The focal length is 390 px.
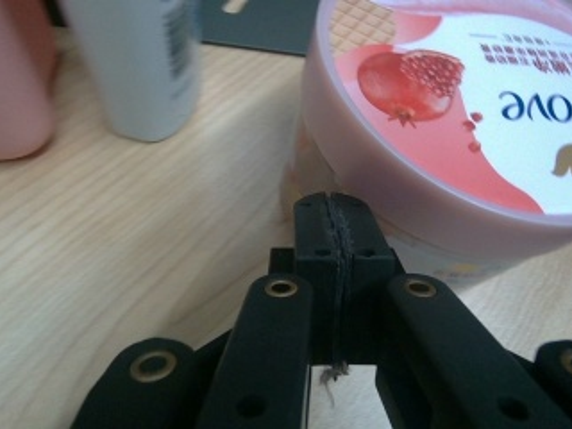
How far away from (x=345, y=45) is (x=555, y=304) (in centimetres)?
13.4

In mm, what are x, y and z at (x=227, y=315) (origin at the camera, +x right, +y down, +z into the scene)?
(-19, 34, 129)

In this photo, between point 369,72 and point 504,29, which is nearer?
point 369,72

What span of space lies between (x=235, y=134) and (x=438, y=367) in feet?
0.422

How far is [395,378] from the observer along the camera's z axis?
0.238 ft

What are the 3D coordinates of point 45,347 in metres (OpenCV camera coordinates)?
(-0.072, 0.040, 0.117)

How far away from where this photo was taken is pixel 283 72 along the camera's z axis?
183 mm

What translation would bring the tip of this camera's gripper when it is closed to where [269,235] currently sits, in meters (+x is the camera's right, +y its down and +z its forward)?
(-0.017, 0.000, 0.031)

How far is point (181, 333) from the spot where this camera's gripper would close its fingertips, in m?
0.055

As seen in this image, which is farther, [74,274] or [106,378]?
[74,274]

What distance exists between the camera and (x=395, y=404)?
0.233ft

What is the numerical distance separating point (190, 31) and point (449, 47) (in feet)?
0.272

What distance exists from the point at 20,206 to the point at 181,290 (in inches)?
2.53

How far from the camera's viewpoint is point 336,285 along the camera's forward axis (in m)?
0.079

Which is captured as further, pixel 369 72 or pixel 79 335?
pixel 79 335

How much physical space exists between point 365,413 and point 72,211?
0.120 m

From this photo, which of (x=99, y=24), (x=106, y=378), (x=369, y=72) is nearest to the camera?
(x=106, y=378)

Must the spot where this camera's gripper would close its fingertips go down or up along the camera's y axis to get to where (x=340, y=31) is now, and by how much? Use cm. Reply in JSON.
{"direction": "up", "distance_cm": 4.9}

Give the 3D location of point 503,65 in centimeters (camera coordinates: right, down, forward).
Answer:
(5.9, -4.1, 10.4)

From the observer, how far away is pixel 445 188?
0.286 feet

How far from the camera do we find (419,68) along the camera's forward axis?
10.2 cm

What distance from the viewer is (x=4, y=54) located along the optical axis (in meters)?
0.111

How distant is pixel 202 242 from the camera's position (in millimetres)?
139

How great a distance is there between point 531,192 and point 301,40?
14.1 cm

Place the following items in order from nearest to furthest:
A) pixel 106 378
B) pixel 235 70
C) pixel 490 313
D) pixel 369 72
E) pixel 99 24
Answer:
pixel 106 378, pixel 369 72, pixel 99 24, pixel 490 313, pixel 235 70

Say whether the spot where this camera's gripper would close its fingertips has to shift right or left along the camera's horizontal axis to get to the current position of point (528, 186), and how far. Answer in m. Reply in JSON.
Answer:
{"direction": "right", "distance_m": 0.046}

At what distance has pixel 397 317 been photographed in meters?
0.068
